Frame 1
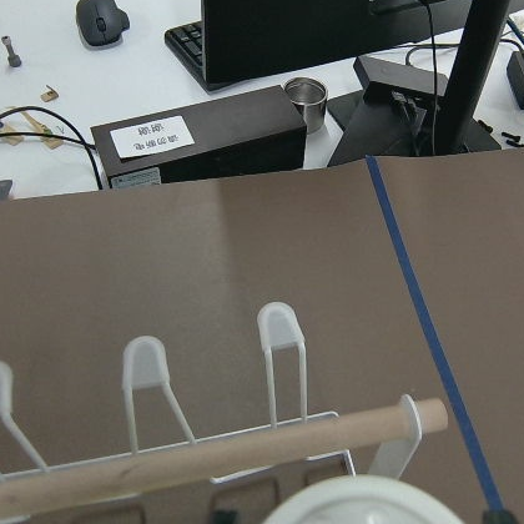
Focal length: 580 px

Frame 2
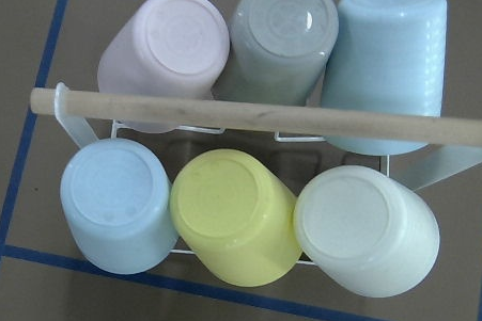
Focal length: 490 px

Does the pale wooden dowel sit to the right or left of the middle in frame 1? left
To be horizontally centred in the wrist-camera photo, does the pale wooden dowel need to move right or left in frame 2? right
